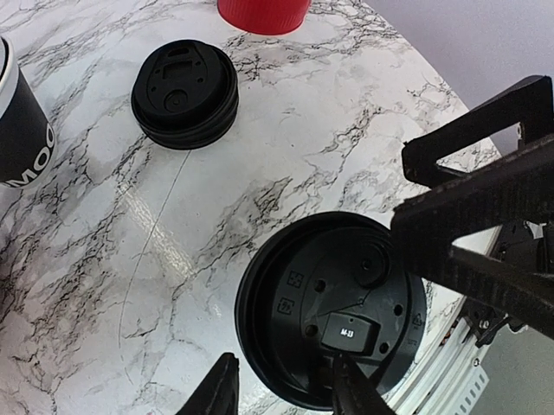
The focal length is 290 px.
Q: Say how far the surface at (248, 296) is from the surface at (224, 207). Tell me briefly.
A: Close to 12.8 cm.
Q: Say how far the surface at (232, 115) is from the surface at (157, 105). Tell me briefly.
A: Close to 6.2 cm.
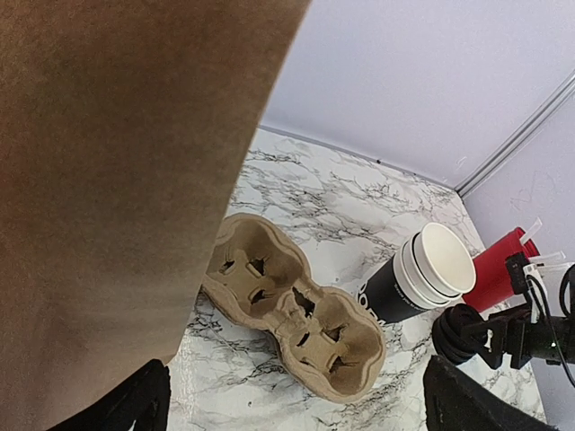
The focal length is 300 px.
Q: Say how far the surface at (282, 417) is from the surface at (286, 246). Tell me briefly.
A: Close to 17.8 cm.
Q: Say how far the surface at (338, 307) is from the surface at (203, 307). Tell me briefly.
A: Close to 13.9 cm.
